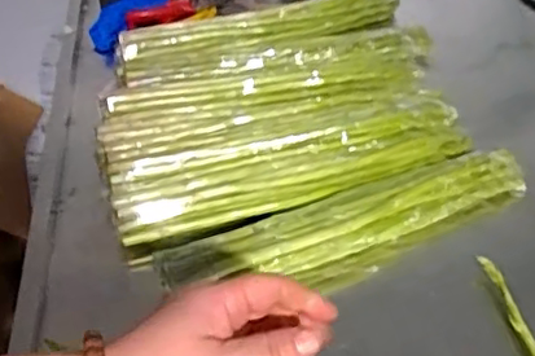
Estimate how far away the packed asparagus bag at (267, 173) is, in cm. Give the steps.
Endpoints: (116, 217), (455, 108)
True size ≈ 36.0 cm
Apparent size = √((455 − 116)² + (217 − 108)²) = 356 px
Focal length ≈ 740 px
Distance = focal length × true size / apparent size = 740 × 36.0 / 356 = 74.8 cm
